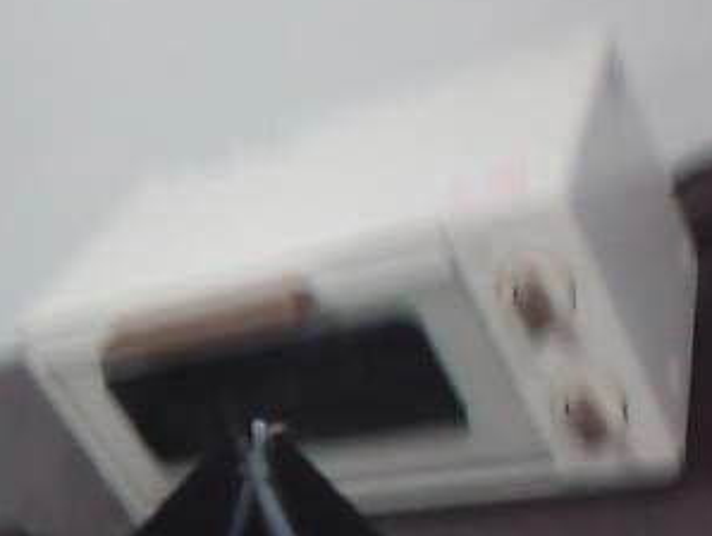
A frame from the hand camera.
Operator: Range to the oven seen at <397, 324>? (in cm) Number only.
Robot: 57.2
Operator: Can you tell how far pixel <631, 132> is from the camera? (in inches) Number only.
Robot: 26.1
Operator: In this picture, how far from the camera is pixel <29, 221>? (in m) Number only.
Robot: 1.092
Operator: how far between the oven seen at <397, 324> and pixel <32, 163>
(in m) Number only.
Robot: 0.601
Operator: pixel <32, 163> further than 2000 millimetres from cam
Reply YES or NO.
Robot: NO
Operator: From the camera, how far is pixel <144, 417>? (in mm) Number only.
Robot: 680
